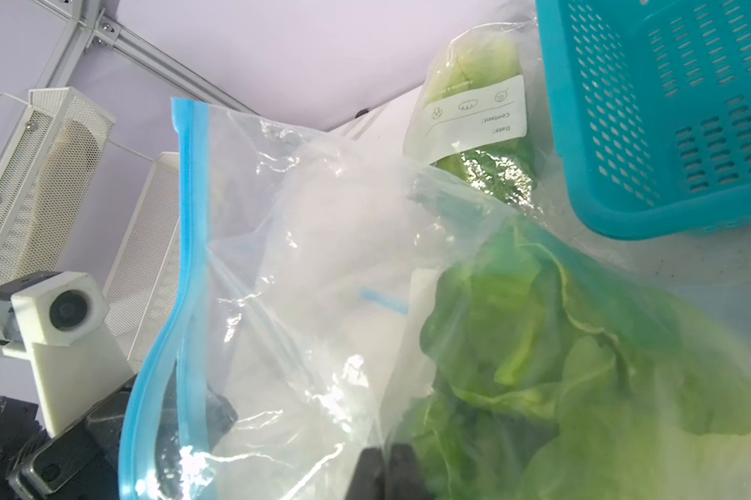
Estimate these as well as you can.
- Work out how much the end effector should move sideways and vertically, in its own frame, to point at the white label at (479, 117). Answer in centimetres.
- 7.3 cm to the right, 4.9 cm up.
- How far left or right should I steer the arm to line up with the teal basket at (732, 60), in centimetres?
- 25.1 cm to the right.
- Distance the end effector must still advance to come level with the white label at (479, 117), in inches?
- 9.6 in.
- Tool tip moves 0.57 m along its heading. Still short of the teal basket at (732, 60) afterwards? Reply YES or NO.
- NO.
